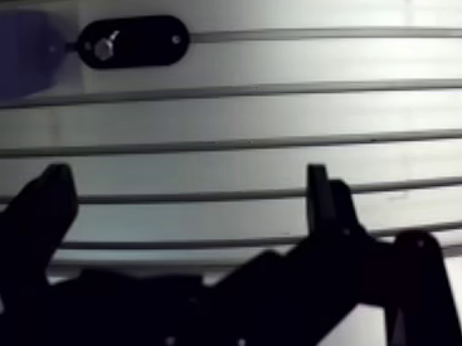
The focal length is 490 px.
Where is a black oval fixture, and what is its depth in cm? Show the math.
Pixel: (145, 40)
Edge pixels: (131, 18), (134, 67)
Span in pixels = sqrt((134 - 131)^2 + (67 - 18)^2) = 49 px
True span ≈ 4.4 cm
Depth = focal length * true span / span in pixels = 490 * 4.4 / 49 = 44.0 cm
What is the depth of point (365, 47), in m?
0.44
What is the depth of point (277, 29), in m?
0.43
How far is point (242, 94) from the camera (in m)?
0.44
